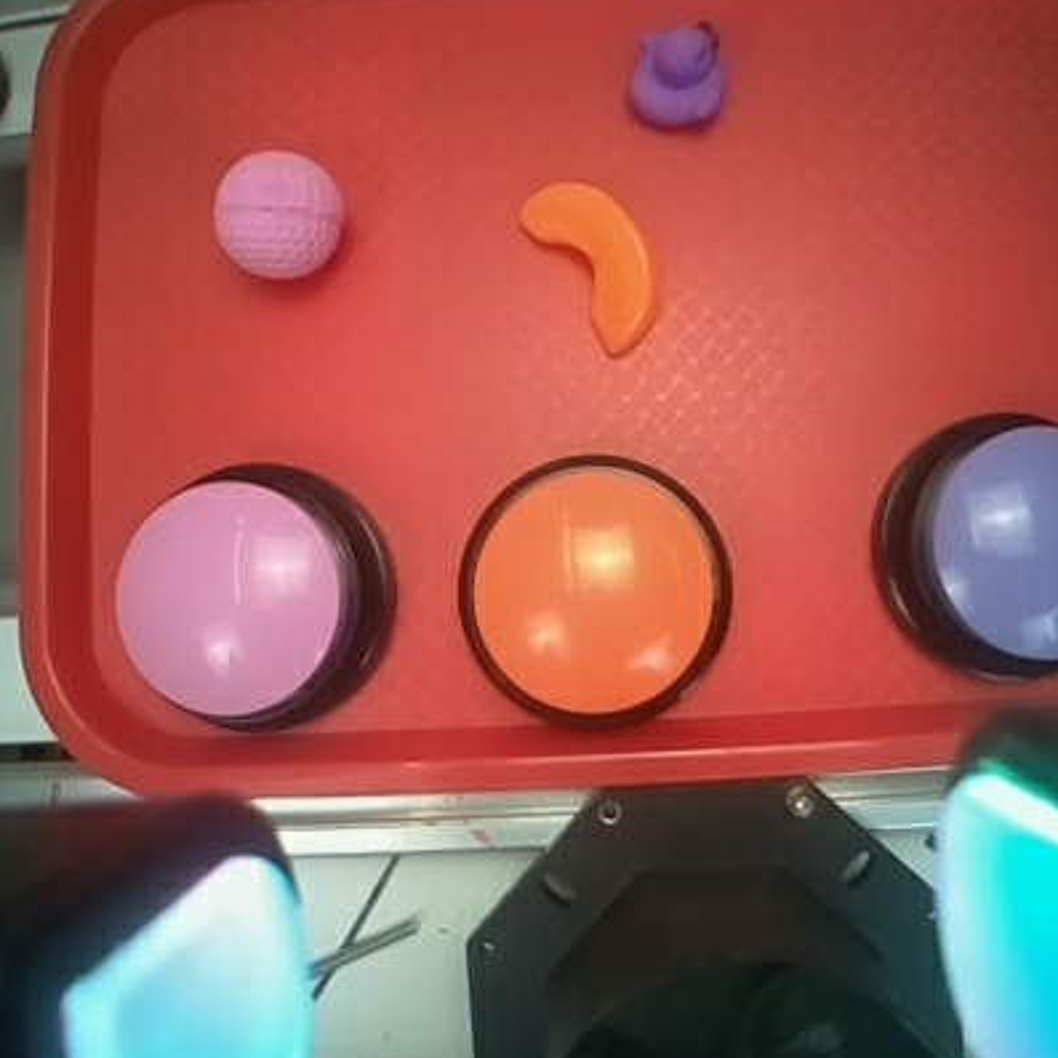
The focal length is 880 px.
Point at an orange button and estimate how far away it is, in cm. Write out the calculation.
Pixel: (595, 587)
Endpoints: (459, 588), (726, 588)
Size in pixels = 726 - 459 = 267 px
Real size: about 8.0 cm
Distance from the camera = focal length * real size / size in pixels = 880 * 8.0 / 267 = 26.4 cm
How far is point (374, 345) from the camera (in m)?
0.298
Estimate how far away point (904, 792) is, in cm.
28.6
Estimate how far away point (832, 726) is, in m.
0.283
